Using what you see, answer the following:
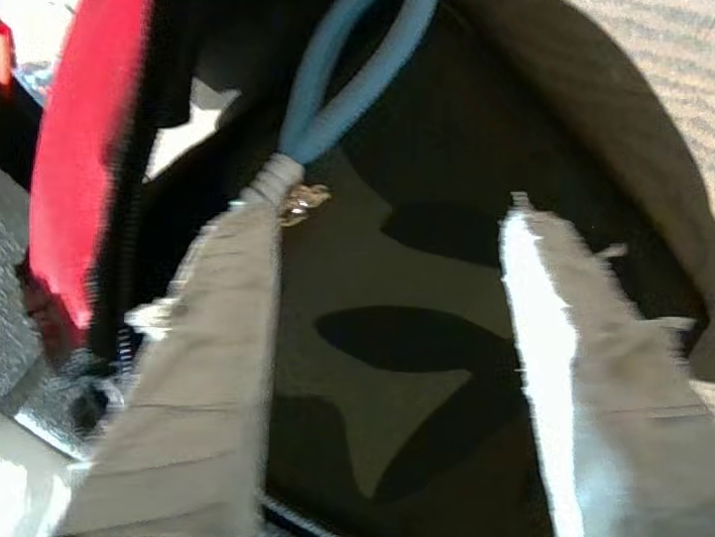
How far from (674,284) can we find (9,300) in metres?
0.699

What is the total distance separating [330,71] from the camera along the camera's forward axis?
0.601 feet

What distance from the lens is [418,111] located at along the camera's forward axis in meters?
0.195

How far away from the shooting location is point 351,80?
177mm

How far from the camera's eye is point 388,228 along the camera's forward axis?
0.189 m

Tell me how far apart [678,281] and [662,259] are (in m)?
0.014

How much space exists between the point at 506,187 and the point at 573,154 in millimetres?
37

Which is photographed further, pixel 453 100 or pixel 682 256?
pixel 682 256

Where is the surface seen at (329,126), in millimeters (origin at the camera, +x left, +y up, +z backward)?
(8, 37, -173)

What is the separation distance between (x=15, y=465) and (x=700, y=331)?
2.515ft

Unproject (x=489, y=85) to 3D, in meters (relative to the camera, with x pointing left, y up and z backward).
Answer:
(-0.043, 0.059, -0.212)

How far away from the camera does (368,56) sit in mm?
184

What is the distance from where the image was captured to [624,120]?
0.225 meters

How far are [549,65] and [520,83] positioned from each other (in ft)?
0.040

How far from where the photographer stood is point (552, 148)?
22.4cm

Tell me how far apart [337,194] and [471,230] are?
4.6 cm

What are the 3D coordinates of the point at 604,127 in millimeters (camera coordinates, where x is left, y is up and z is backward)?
(-88, 50, -233)

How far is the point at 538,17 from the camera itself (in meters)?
0.210

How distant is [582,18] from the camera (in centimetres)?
20.0
